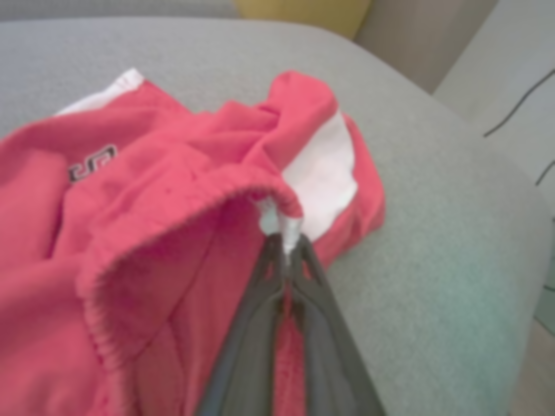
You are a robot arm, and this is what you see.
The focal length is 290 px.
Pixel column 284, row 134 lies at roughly 144 millimeters from the camera.
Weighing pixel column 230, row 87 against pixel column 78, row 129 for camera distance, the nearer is pixel column 78, row 129.
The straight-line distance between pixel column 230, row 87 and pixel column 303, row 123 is 137 millimeters.
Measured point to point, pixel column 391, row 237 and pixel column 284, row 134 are 118 millimeters apart.
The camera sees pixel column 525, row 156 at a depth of 806 millimeters.
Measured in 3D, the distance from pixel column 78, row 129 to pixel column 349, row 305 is 176 millimeters.
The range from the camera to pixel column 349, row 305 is 162 millimeters.
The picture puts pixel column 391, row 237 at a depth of 210 millimeters.
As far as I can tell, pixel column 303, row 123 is 151 millimeters from the camera.
